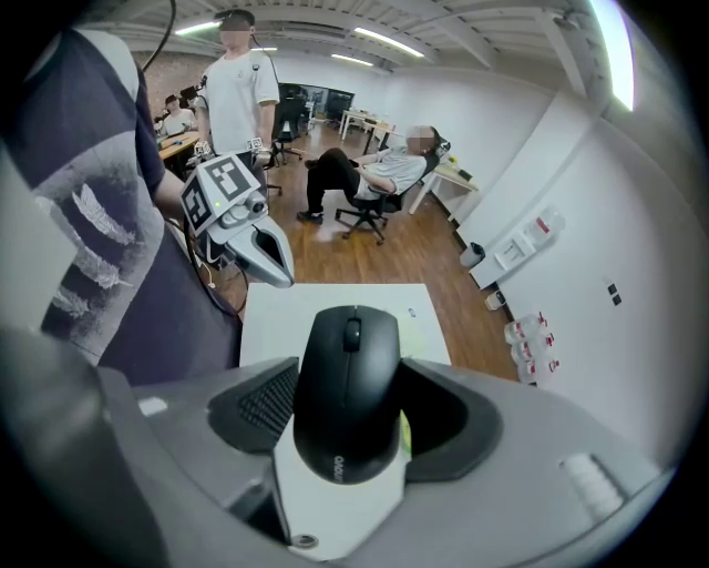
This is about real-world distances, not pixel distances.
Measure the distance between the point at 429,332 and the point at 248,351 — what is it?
539mm

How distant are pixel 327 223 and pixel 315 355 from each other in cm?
190.0

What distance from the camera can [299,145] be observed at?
314.3 cm

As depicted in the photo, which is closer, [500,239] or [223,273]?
[223,273]

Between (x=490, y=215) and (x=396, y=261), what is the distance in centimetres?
154.1

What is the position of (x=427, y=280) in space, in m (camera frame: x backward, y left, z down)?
(-1.782, -0.855, 0.018)

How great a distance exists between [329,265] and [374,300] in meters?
1.086

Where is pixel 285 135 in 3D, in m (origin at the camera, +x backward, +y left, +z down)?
(-2.106, 1.053, -2.290)

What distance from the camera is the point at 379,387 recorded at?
0.089 meters

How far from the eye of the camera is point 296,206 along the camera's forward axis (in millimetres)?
1896

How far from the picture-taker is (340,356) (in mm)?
99

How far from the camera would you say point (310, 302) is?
1.548 ft

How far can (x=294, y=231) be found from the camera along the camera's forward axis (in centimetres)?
167.7

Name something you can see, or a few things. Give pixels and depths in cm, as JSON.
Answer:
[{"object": "computer mouse", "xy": [345, 367], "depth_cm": 9.5}]

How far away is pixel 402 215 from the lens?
2.383m

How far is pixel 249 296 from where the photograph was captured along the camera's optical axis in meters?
0.430

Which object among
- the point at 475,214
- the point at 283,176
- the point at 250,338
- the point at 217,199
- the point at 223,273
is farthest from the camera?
the point at 283,176

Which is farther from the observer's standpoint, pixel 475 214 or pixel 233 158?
pixel 475 214
